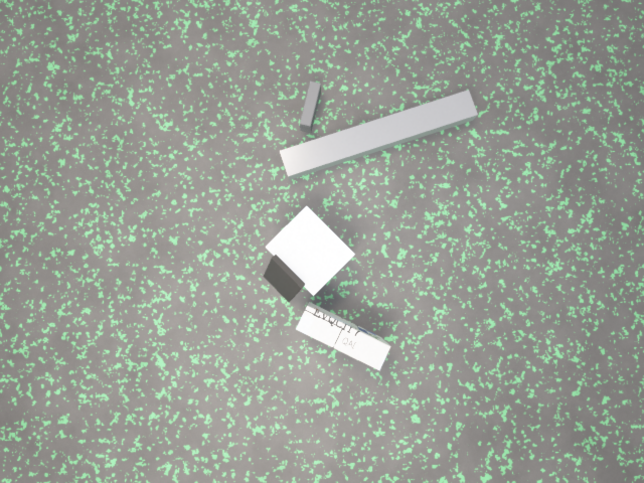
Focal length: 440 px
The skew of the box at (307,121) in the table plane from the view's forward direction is 13 deg.
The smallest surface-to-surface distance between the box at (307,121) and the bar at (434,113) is 1.5 centimetres.
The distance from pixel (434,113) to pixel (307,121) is 15.7 centimetres.
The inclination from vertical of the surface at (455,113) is 90 deg.
